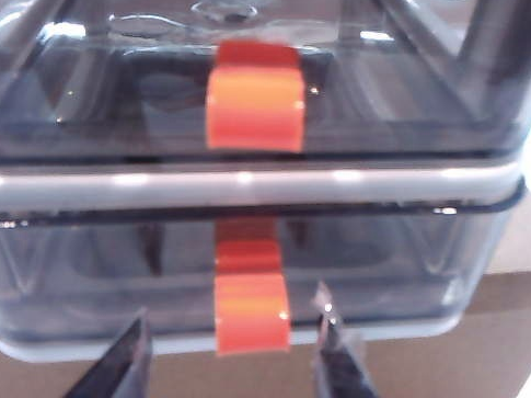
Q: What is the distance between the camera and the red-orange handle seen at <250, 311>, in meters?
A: 0.112 meters
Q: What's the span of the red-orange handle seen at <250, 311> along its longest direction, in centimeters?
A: 3.0 centimeters
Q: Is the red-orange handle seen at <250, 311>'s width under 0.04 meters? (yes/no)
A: Yes
